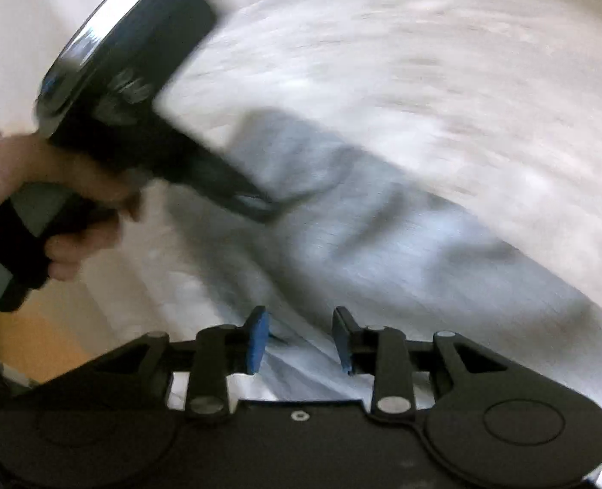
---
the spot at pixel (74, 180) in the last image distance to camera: 10.6 centimetres.
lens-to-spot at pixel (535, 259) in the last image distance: 18.4 centimetres.
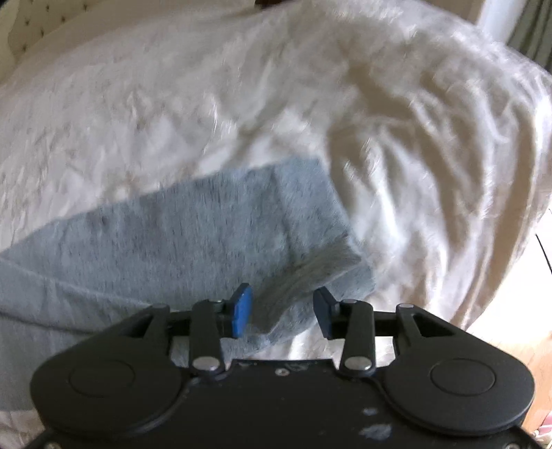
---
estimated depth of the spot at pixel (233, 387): 4.9 centimetres.
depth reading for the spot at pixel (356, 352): 6.1 centimetres.
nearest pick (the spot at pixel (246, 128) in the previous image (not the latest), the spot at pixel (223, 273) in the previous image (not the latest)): The spot at pixel (223, 273) in the previous image (not the latest).
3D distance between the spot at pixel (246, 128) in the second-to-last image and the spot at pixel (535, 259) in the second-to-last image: 27.3 centimetres.
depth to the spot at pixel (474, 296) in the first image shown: 18.1 centimetres.
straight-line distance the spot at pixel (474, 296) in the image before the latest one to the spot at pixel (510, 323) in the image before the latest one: 3.1 centimetres.
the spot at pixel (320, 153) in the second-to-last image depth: 25.7 centimetres.
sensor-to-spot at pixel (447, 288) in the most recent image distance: 20.0 centimetres.
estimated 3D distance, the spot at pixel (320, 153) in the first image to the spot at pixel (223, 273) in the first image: 12.6 centimetres.
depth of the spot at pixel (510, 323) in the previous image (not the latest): 16.7 centimetres.
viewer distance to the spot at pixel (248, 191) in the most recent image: 19.2 centimetres.
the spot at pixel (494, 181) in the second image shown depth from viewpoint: 21.4 centimetres.
